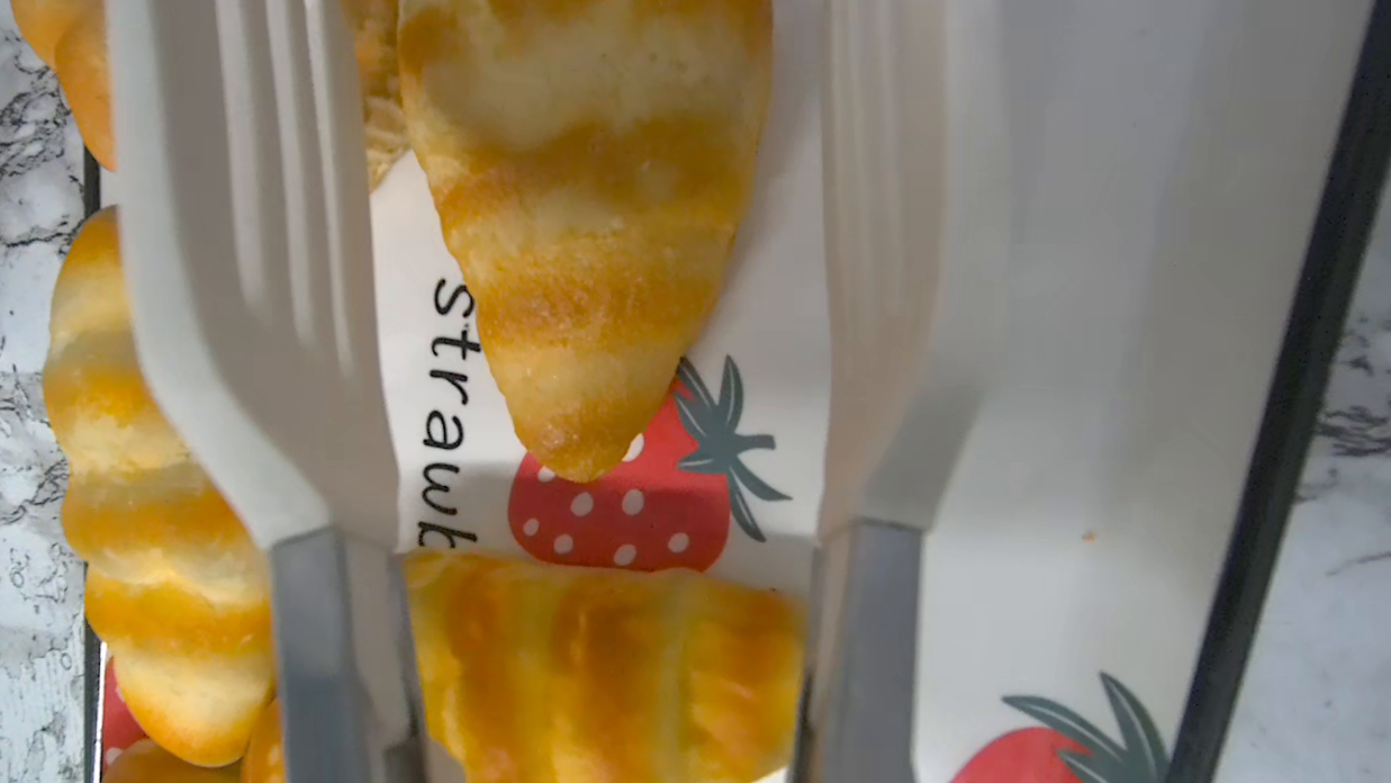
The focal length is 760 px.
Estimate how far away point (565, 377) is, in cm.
14.1
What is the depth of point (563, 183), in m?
0.127
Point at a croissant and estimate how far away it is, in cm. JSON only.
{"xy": [587, 127], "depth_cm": 12.3}
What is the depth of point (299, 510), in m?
0.064
